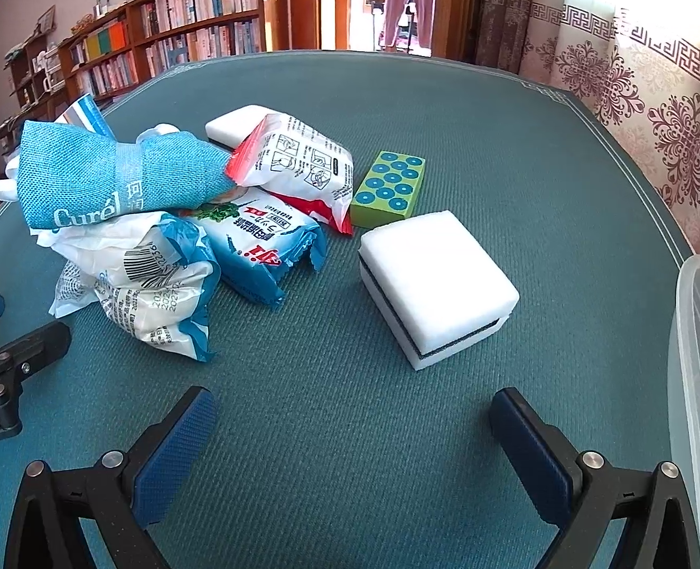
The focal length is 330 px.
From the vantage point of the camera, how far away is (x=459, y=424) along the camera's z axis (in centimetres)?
10.3

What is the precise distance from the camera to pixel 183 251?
104 millimetres

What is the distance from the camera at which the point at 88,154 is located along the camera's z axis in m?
0.090

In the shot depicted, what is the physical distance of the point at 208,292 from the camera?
11.8cm

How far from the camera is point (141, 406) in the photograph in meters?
0.104

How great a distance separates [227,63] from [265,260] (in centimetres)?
52.2

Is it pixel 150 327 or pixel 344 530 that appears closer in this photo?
pixel 344 530

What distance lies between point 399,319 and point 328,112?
0.230 m

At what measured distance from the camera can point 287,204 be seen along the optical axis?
0.483 feet

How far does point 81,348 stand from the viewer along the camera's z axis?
118 mm

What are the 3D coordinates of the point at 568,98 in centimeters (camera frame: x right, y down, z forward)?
(35.1, -30.4, 37.4)

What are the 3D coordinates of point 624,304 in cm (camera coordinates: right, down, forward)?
(15.3, 1.0, 13.3)

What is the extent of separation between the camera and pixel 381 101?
11.16 inches

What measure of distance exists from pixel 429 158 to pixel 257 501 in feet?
0.724

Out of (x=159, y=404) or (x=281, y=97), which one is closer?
(x=159, y=404)

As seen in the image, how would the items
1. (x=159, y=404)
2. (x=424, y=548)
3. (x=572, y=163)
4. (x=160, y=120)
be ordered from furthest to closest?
(x=160, y=120), (x=572, y=163), (x=159, y=404), (x=424, y=548)

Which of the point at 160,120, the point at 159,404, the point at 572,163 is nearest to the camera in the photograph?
the point at 159,404

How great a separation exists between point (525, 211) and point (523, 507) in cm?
16.4

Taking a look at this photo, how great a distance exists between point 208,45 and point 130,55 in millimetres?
547

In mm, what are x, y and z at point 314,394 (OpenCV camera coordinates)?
(-13, 39, 112)

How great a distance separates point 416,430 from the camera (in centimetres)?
10.3

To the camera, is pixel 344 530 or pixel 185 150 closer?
pixel 344 530

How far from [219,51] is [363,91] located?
4.542 feet
